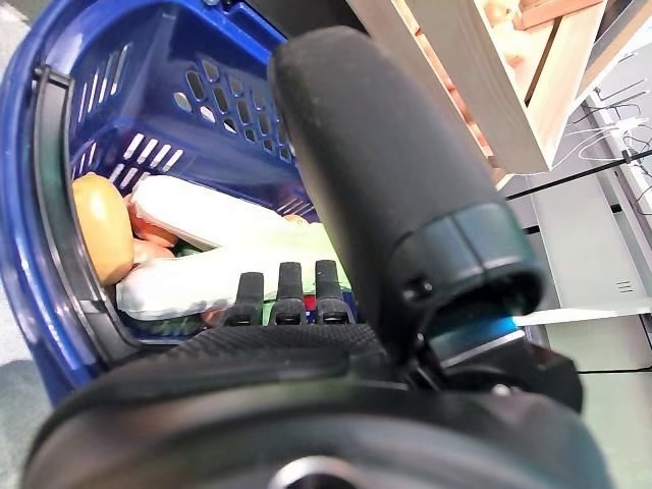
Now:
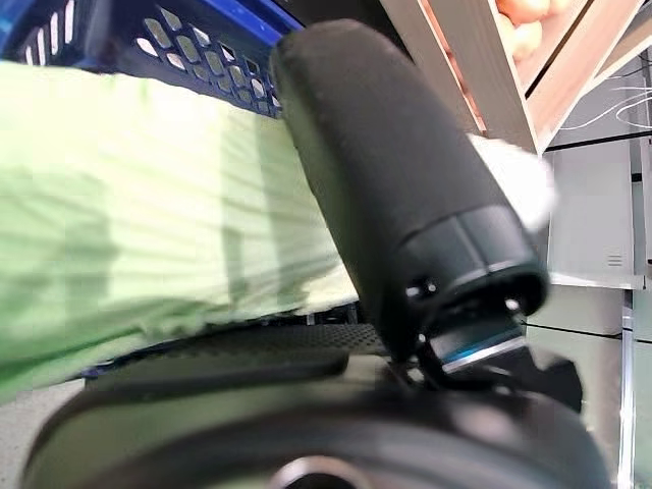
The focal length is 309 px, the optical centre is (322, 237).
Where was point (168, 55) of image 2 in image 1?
[201, 108]
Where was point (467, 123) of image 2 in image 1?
[472, 151]
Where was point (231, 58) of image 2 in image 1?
[259, 106]
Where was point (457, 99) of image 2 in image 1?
[461, 129]
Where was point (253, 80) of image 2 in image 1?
[277, 127]
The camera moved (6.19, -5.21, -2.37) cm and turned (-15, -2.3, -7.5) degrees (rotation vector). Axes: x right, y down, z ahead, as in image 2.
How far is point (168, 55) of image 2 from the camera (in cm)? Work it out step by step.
In image 1: (201, 108)
Lens distortion: small
Corrected for the turn = (201, 108) rotated by (15, 2.3, 7.5) degrees = (222, -16)
Parallax in y = -16 - 55 = -71 px
Pixels from centre = -16 - 237 = -253 px
Depth = (focal length * move down - pixels from centre * move ahead) / parallax = (309 * (-5.21) - (-253) * (-2.37)) / (-71) = (-1609.89 - 599.61) / (-71) = -2209.5 / (-71) = 31.1 cm
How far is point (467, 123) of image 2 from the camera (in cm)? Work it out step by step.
In image 1: (472, 151)
Lens distortion: small
Corrected for the turn = (472, 151) rotated by (15, 2.3, 7.5) degrees = (522, 77)
Parallax in x = 522 - 467 = 55 px
Pixels from centre = 522 - 322 = 200 px
Depth = (focal length * move right - pixels from centre * move ahead) / parallax = (309 * 6.19 - 200 * (-2.37)) / 55 = (1912.71 - (-474)) / 55 = 2386.71 / 55 = 43.4 cm
